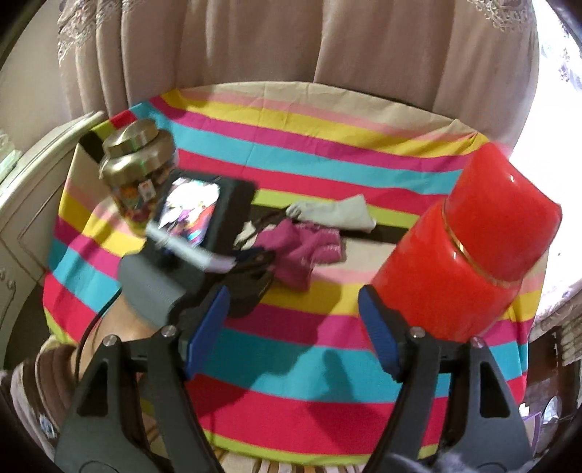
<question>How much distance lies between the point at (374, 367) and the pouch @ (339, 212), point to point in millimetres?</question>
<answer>Approximately 211 millimetres.</answer>
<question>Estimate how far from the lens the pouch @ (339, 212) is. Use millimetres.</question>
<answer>Approximately 315 millimetres.</answer>
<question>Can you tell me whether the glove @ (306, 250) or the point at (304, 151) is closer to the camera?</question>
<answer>The glove @ (306, 250).</answer>
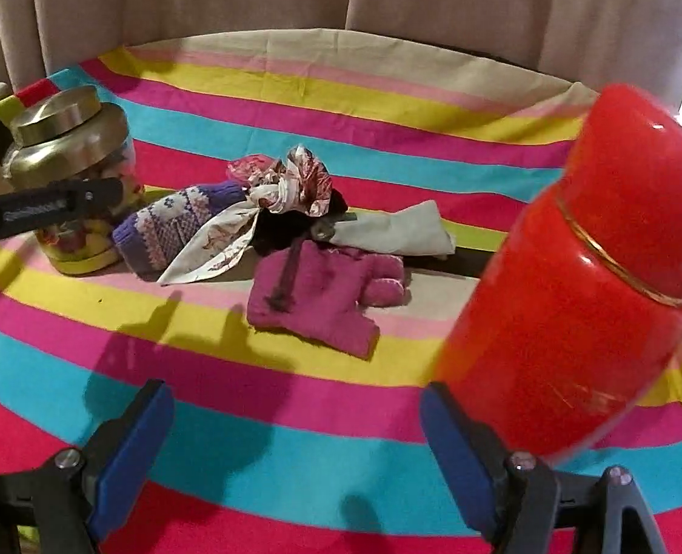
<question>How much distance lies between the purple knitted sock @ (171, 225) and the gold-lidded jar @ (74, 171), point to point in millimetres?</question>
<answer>Approximately 103 millimetres.</answer>
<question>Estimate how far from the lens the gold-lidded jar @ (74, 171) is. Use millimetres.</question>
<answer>Approximately 248 millimetres.</answer>
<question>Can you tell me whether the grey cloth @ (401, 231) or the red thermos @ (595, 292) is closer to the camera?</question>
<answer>The red thermos.</answer>
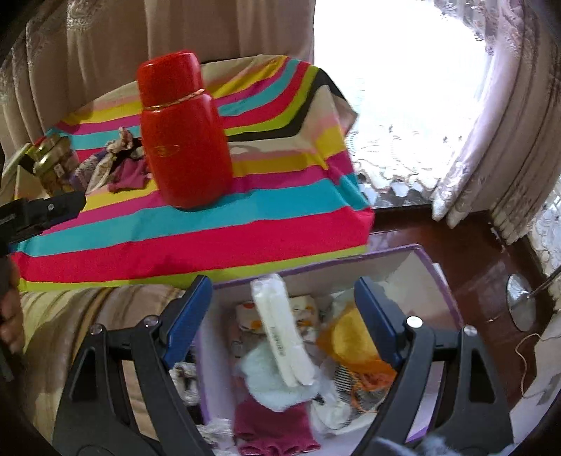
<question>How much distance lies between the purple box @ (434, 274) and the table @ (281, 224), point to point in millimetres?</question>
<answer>Approximately 228 millimetres.</answer>
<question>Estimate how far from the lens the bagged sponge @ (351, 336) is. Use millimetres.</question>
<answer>Approximately 235 millimetres.</answer>
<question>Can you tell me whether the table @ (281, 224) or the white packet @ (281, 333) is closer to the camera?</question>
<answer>The white packet.</answer>
